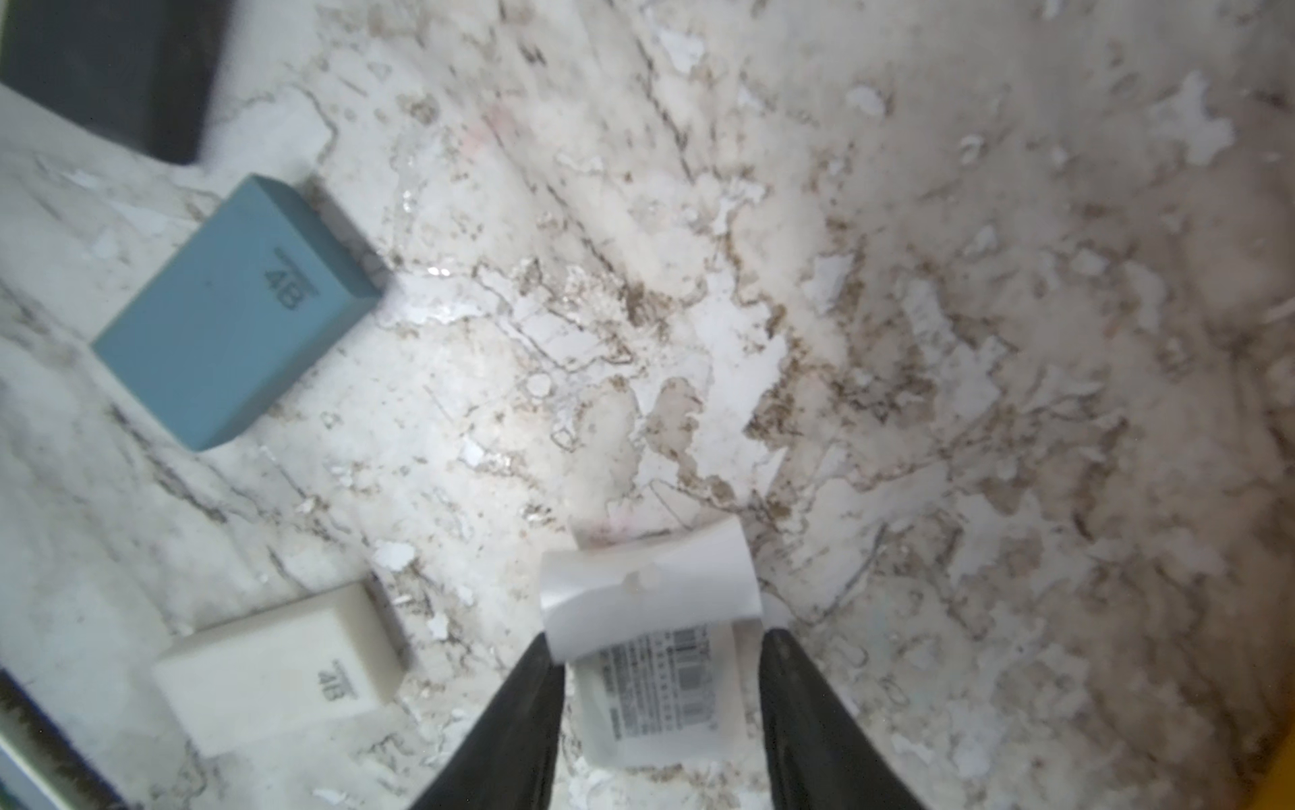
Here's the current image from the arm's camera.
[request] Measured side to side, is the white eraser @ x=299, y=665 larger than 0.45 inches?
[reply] Yes.
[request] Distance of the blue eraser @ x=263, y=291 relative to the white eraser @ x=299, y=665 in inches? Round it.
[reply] Straight line: 3 inches.
